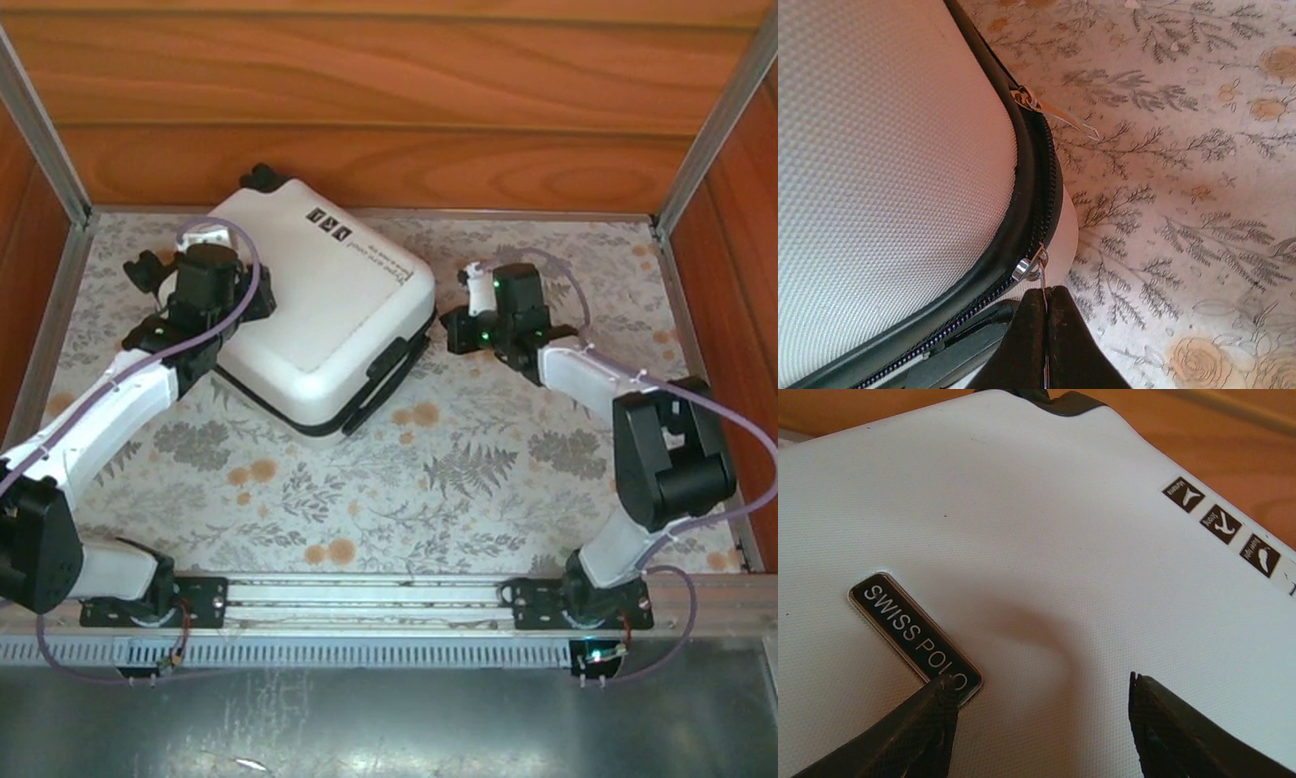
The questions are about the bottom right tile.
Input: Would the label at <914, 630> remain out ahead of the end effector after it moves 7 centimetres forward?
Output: no
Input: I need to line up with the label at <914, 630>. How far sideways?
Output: left 4.9 centimetres
